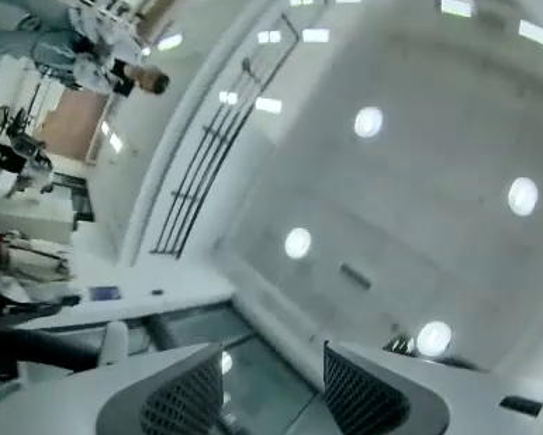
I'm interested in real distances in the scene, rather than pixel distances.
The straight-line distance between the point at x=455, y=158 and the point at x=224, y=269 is 18.7 ft.
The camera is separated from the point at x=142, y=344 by 8.3 ft.
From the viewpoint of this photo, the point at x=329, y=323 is 13.3 ft away.
